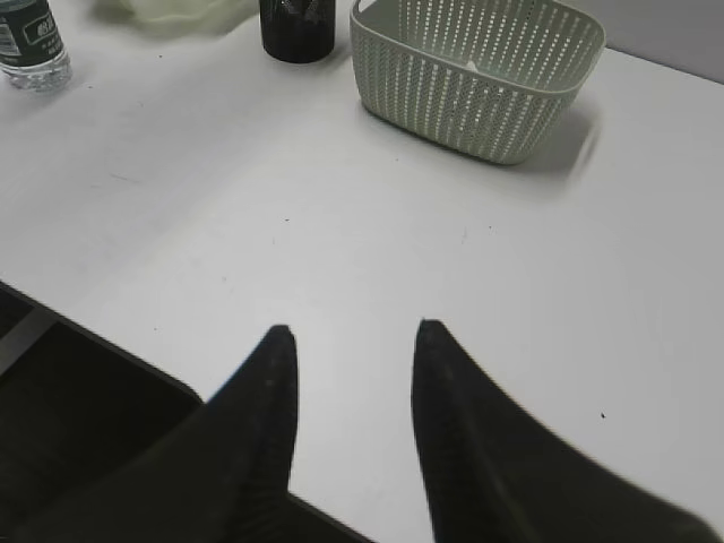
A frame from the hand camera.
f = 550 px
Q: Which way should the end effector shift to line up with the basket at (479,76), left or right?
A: Right.
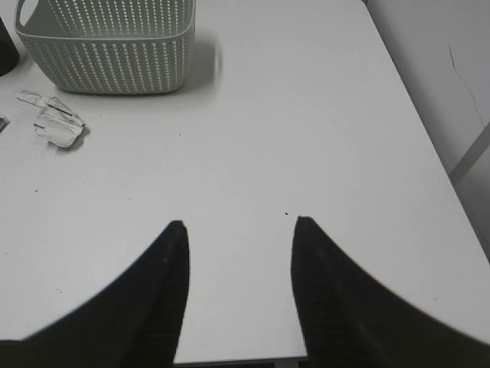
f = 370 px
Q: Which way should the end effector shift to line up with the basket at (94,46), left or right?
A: Left.
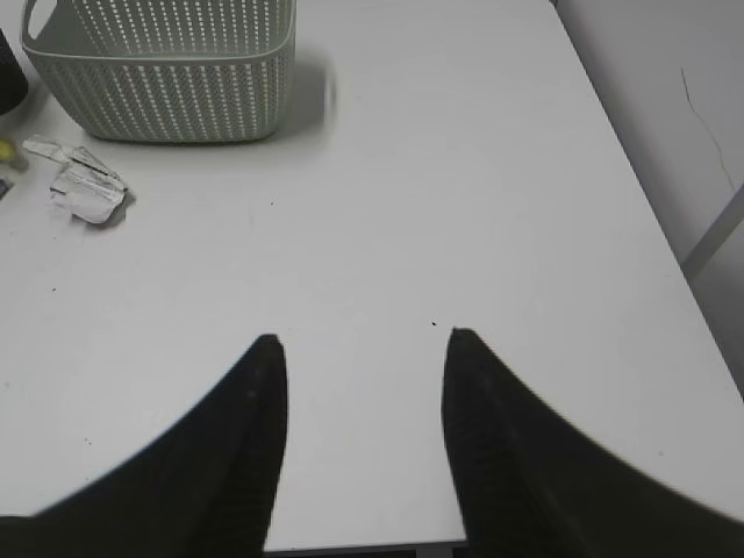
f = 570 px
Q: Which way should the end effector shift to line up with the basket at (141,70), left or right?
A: Left.
